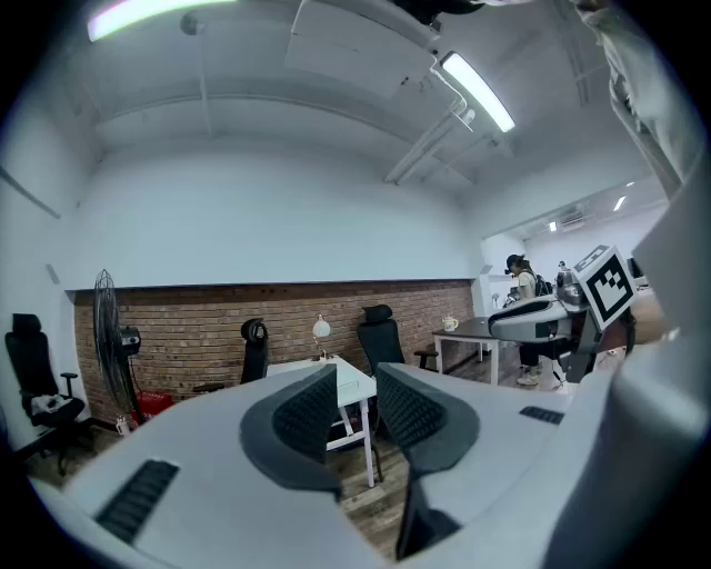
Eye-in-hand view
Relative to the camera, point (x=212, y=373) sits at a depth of 1.01 m.
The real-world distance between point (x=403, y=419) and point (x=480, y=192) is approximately 3.70 m.
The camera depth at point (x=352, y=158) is 1.82 m.
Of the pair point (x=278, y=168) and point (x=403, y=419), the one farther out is point (x=278, y=168).
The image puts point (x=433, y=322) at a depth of 2.13 m.
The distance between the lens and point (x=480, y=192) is 2.44 m.
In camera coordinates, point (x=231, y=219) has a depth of 1.15 m.
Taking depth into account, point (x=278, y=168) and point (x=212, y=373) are 1.95 m apart.
